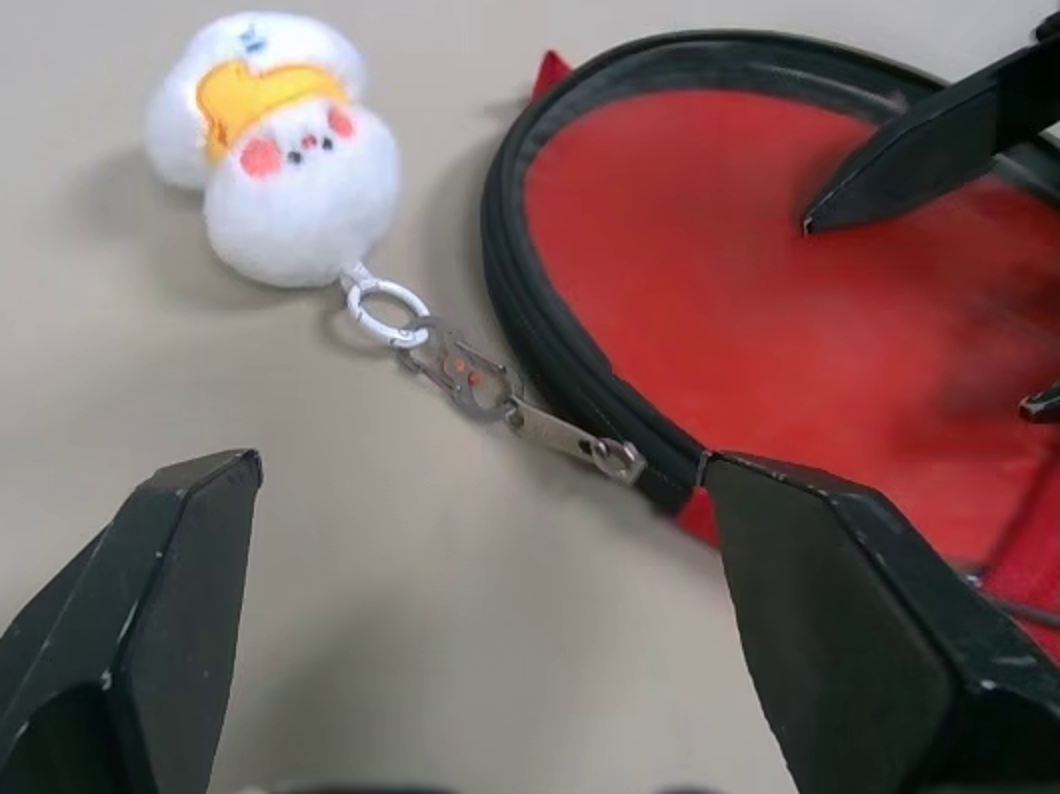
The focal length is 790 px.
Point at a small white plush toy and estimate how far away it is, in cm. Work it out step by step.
Location: (257, 125)
Edges: (198, 32), (363, 256)
Size in pixels = √((363 − 198)² + (256 − 32)²) = 278 px
Real size ≈ 6.3 cm
Depth = focal length × real size ÷ size in pixels = 790 × 6.3 ÷ 278 = 17.9 cm
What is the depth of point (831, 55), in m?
0.238
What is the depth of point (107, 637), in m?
0.063
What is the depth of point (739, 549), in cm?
9.5
